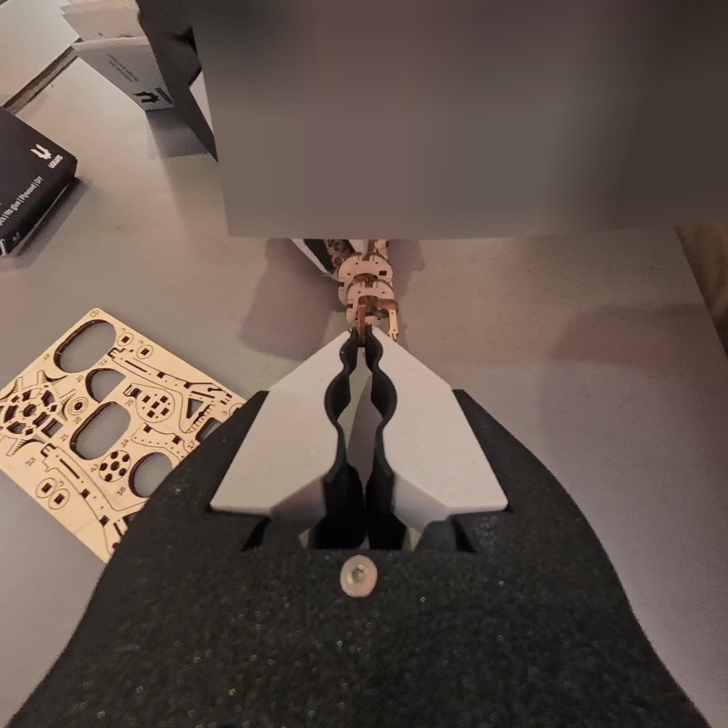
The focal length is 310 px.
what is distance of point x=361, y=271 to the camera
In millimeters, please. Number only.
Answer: 156
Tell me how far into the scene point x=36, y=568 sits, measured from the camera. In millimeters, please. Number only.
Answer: 139
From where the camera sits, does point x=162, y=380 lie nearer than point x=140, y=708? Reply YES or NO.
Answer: NO
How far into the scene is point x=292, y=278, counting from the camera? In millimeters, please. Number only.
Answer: 208
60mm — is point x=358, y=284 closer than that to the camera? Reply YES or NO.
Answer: NO
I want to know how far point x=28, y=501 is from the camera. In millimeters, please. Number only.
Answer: 150
